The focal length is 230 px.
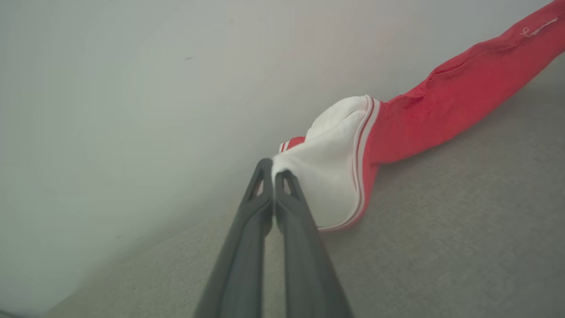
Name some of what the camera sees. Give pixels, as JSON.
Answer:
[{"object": "red jersey T-shirt", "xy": [454, 90]}]

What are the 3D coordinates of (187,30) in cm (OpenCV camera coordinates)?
(-13.0, -17.7, 30.6)

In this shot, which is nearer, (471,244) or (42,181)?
(471,244)

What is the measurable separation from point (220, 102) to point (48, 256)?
0.47m

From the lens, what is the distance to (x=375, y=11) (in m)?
0.36

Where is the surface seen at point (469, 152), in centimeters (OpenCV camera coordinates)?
(21.4, -0.7, 25.4)

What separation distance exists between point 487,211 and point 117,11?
1.515 feet

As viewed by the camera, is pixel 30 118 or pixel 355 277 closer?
pixel 355 277

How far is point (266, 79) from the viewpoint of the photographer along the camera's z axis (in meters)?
0.37

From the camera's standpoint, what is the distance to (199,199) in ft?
1.53

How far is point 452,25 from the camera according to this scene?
41.3 cm

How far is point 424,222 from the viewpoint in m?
0.21

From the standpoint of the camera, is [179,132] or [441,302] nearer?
[441,302]

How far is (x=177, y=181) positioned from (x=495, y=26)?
0.72 meters

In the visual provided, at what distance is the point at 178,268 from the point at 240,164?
222mm

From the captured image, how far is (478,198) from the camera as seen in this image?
8.25 inches

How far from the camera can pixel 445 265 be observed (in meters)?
0.18

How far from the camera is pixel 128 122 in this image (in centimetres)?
35.2
